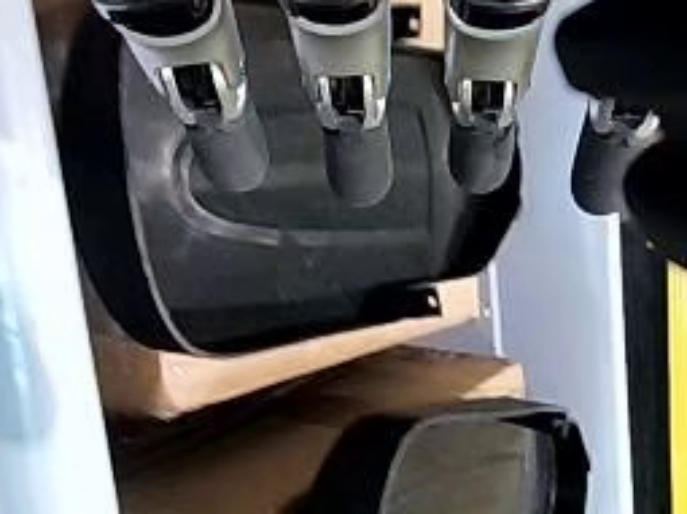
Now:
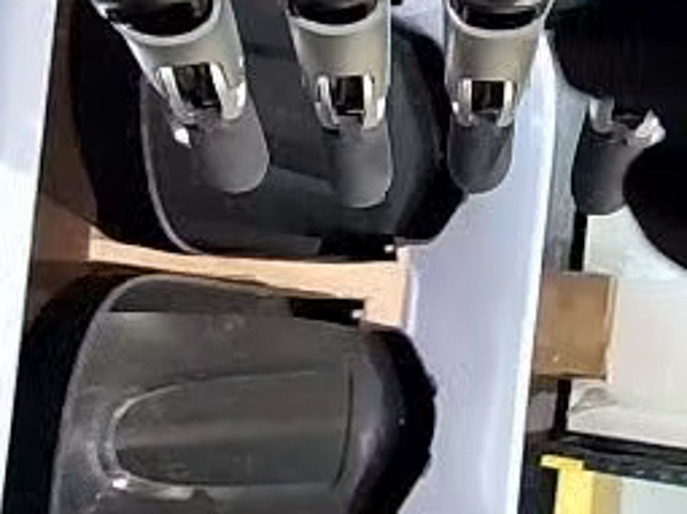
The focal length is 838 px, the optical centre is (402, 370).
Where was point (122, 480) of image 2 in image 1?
[206, 222]
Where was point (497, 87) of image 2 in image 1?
on the gripper
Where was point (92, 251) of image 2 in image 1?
out of view
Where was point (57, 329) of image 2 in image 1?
[96, 55]
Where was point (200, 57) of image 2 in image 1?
on the gripper
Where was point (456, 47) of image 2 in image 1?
on the gripper
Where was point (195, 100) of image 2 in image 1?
on the gripper
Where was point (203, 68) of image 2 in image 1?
on the gripper
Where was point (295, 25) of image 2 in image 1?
on the gripper
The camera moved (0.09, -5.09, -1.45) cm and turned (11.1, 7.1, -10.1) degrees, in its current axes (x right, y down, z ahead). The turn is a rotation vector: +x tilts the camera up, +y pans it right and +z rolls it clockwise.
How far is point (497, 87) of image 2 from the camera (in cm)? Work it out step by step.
In image 1: it moves with the camera, so can't triangulate
Estimated depth ≈ 15.4 cm
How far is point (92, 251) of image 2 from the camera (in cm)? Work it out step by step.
In image 1: out of view, so can't triangulate
Estimated depth ≈ 31.1 cm
